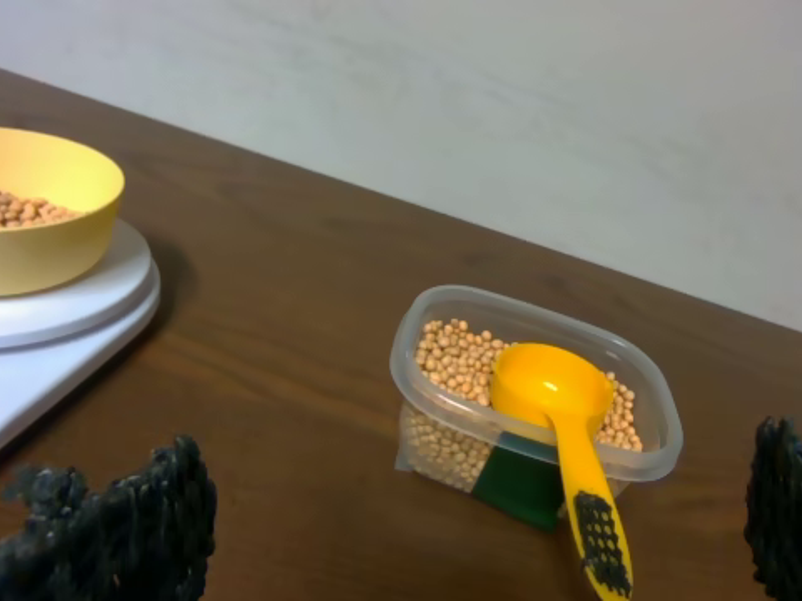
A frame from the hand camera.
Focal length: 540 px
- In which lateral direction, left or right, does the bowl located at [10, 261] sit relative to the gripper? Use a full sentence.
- Compared with the jaws, the bowl located at [10, 261] is off to the left.
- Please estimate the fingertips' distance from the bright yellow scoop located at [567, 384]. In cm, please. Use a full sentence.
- From the end effector fingertips to the bright yellow scoop located at [567, 384] it is 21.7 centimeters.
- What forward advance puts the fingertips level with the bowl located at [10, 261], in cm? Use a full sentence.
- Depth-wise, along the approach, the bowl located at [10, 261] lies in front of the fingers by 15.8 centimeters.
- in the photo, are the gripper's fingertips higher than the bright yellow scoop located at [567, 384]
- No.
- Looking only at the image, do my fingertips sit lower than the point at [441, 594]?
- No.
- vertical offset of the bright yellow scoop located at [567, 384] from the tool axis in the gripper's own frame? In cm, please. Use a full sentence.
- The gripper's vertical error to the bright yellow scoop located at [567, 384], expressed in its own frame, is 9.9 centimeters down.
